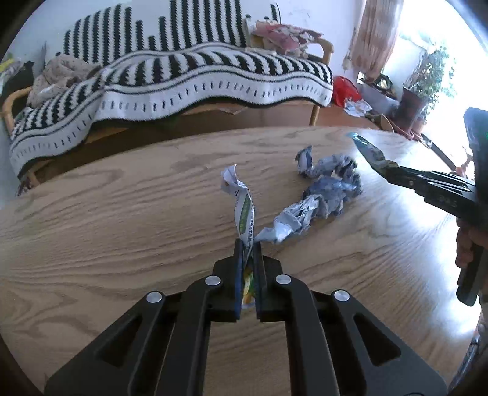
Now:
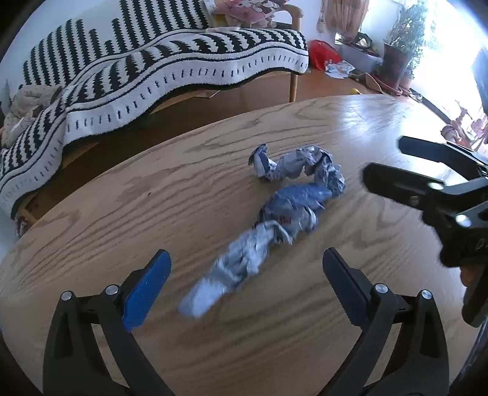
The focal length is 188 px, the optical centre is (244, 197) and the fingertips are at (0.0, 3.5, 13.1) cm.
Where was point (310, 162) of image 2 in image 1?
[341, 165]
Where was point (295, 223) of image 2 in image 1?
[331, 202]
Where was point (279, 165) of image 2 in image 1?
[318, 165]
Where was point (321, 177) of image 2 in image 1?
[348, 176]
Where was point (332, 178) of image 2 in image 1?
[355, 180]
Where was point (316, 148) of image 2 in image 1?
[345, 156]
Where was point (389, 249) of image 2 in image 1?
[394, 244]
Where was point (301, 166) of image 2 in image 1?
[334, 167]
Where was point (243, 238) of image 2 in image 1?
[298, 203]
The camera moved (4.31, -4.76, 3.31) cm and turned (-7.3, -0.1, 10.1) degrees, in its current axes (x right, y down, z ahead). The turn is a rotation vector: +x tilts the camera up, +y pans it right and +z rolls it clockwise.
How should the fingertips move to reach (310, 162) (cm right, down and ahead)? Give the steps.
In image 1: (341, 165)
Lens distortion: too large to triangulate
Depth ≈ 13.8 cm
Right of the camera ≈ 5.1 cm
Down from the camera ≈ -2.7 cm
Offset = (right, down, depth) − fingertips = (5.1, -2.7, 13.8) − (0.0, 3.5, 13.1) = (5.1, -6.2, 0.7) cm
Between the fingers? no
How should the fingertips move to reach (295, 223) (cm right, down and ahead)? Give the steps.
In image 1: (331, 202)
Lens distortion: small
With the camera's turn undone = (331, 202) rotated by (7.3, 0.1, -10.1) degrees = (330, 163)
Shift in y = 163 − 223 = -60 px
Pixels from centre = 163 − 197 = -34 px
Depth = (focal length × move down − pixels from centre × move ahead) / shift = (188 × (-4.76) − (-34) × 3.31) / (-60) = (-894.88 − (-112.54)) / (-60) = -782.34 / (-60) = 13.0 cm
Right of the camera = (x − centre x) × depth / focal length = (295 − 244) × 13.0 / 188 = 3.5 cm
Down from the camera = (y − centre y) × depth / focal length = (223 − 197) × 13.0 / 188 = 1.8 cm
Offset = (right, down, depth) − fingertips = (3.5, 1.8, 13.0) − (0.0, 3.5, 13.1) = (3.5, -1.7, -0.1) cm
Between the fingers? maybe
